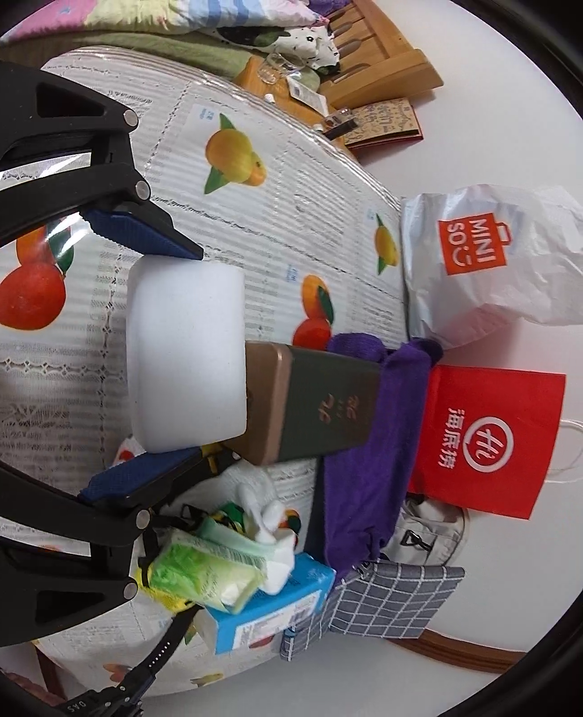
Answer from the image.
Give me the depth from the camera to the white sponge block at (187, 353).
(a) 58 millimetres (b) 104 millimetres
(b)

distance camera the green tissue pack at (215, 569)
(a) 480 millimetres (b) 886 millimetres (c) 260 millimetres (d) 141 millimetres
(d)

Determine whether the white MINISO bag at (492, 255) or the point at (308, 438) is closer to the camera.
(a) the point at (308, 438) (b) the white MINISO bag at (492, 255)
(a)

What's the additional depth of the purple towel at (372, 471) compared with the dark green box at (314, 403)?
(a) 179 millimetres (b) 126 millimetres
(a)

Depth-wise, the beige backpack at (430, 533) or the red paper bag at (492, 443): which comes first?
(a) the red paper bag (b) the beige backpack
(a)

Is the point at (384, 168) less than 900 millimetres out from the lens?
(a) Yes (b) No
(a)

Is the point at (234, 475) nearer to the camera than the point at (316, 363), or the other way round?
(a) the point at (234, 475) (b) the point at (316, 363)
(b)

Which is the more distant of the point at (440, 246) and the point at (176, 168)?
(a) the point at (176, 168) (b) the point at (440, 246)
(b)

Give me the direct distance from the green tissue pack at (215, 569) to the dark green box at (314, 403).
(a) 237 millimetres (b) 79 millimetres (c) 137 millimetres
(c)

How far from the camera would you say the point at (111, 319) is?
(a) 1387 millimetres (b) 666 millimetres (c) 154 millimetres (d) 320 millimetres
(c)

